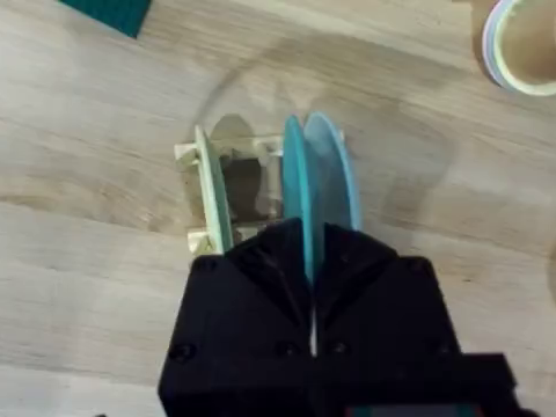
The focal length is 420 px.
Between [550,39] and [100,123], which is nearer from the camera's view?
[550,39]

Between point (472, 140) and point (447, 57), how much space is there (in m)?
0.07

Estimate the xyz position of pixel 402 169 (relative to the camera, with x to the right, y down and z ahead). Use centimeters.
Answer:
(10.2, -3.2, 34.0)

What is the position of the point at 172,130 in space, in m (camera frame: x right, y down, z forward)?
(-0.079, -0.059, 0.326)

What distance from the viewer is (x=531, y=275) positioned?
1.205 ft

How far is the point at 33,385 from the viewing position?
14.51 inches

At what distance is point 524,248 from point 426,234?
9.2cm

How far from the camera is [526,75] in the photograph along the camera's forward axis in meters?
0.30

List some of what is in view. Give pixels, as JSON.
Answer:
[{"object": "cream plate", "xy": [207, 190]}, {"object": "teal plate", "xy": [294, 184]}, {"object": "light blue plate", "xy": [330, 184]}]

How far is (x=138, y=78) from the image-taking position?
316 millimetres

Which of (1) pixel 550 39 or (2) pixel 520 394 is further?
(2) pixel 520 394

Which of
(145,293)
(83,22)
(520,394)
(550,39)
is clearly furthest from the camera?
(520,394)

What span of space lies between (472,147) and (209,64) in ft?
0.72

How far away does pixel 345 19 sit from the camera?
31.2cm

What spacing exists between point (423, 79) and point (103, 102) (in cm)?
24.2

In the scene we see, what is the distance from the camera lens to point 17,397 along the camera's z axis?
371mm

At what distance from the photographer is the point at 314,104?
1.068ft

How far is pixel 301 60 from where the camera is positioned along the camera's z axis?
1.041ft
